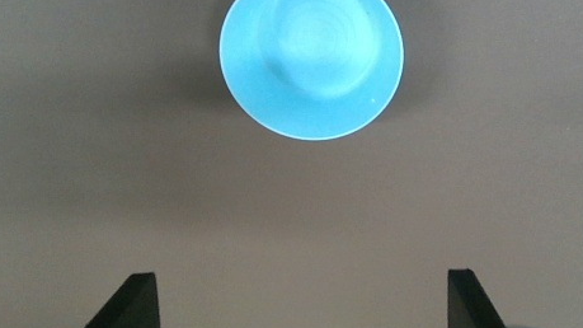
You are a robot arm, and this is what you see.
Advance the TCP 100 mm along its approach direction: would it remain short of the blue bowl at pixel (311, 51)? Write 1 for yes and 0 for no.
1
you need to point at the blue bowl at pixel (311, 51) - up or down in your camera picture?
To line up on the blue bowl at pixel (311, 51), the camera view shows the gripper should go up.
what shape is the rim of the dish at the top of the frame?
round
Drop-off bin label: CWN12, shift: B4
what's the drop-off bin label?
CWN12
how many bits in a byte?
8 bits
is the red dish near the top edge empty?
The dish near the top is light blue, not red, and it looks empty.
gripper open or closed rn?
open
